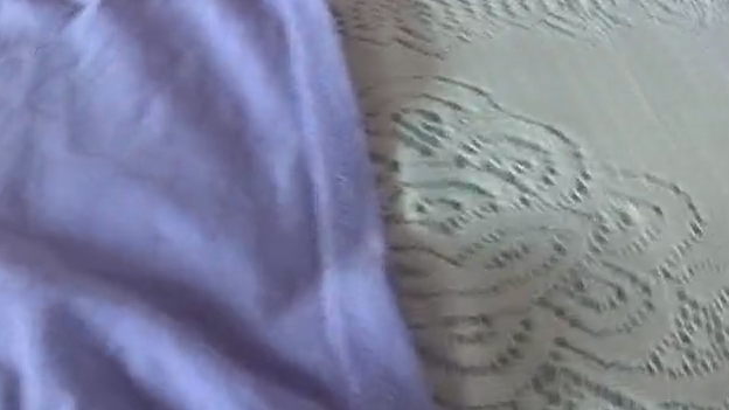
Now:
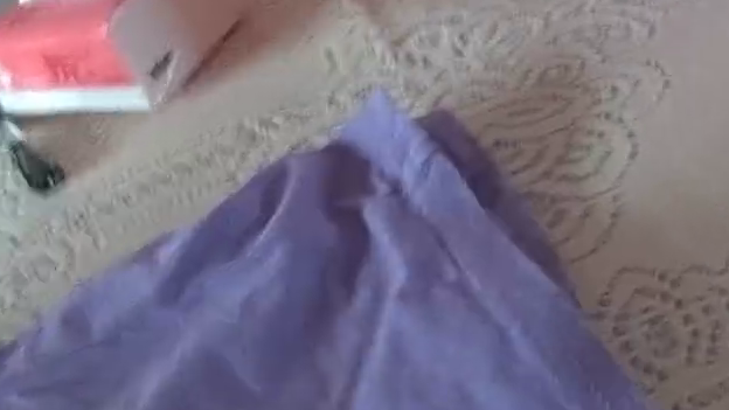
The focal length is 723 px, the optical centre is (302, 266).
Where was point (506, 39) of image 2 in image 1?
out of view
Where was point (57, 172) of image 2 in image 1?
out of view
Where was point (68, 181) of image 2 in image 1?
out of view
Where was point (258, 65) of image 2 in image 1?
out of view
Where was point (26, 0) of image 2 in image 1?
out of view
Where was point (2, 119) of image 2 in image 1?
out of view
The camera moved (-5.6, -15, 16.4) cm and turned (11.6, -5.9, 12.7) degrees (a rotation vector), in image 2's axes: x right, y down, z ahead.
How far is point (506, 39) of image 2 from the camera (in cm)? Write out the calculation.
Match in image 1: out of view, so can't triangulate
Depth ≈ 25.2 cm
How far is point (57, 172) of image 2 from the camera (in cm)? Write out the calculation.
Match in image 1: out of view, so can't triangulate
Depth ≈ 29.6 cm
